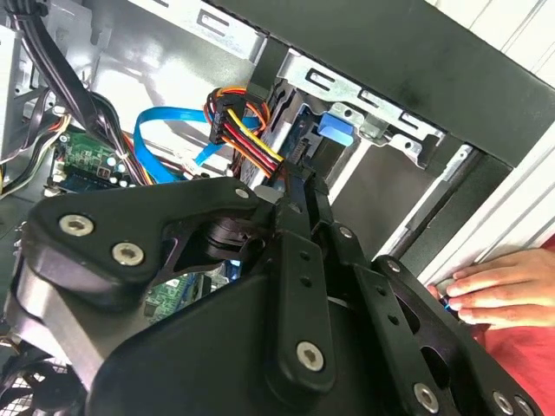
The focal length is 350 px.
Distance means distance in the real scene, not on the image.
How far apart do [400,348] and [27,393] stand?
15.45 inches

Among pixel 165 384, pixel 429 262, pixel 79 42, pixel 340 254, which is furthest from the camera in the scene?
pixel 79 42

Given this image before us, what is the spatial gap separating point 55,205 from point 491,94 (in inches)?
6.45

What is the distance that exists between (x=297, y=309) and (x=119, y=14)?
29.3 centimetres

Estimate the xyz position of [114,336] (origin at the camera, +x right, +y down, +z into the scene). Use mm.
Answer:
(-30, 25, 64)

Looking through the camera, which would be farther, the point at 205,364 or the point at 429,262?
the point at 429,262

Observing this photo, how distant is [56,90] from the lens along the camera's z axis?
0.582 feet

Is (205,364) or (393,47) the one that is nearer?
(205,364)

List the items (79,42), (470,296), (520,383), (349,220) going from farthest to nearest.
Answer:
(520,383), (470,296), (349,220), (79,42)

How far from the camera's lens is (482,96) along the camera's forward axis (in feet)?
0.479

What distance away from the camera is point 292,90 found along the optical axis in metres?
0.184

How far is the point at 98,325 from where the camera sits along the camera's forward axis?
0.065m

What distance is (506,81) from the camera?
0.143 metres

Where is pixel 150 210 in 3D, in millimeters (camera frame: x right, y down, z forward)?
(-30, 1, 83)

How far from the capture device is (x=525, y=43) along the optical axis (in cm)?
30.5

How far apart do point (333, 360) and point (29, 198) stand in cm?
37.6

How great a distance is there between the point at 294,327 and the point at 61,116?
27.9 centimetres

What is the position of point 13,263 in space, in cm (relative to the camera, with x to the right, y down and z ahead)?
(-25.8, 5.6, 33.4)

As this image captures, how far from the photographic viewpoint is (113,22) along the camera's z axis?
0.272 m

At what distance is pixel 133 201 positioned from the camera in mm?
82

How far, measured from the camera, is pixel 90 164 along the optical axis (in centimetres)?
31.5

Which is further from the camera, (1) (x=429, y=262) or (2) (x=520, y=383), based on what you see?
(2) (x=520, y=383)

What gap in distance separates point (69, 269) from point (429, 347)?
94mm
